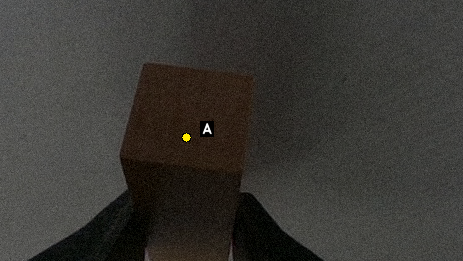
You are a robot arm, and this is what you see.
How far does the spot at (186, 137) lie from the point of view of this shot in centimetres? about 10 centimetres
